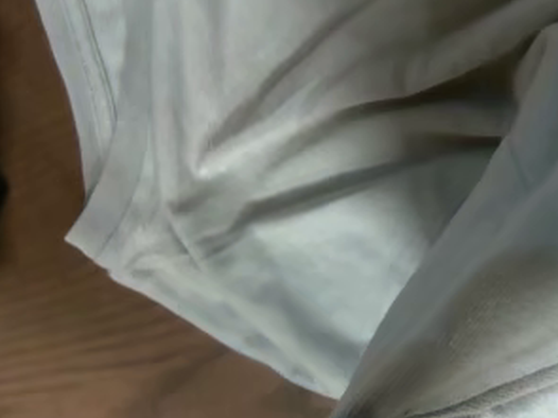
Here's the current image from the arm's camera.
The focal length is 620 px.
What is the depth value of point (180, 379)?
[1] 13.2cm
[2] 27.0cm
2
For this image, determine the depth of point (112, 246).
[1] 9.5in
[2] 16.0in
1
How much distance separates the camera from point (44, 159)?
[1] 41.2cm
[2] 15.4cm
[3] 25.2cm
3
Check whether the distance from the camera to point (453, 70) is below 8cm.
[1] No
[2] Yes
1
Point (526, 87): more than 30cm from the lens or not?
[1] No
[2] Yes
1
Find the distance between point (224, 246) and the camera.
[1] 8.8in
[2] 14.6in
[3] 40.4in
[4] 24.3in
1
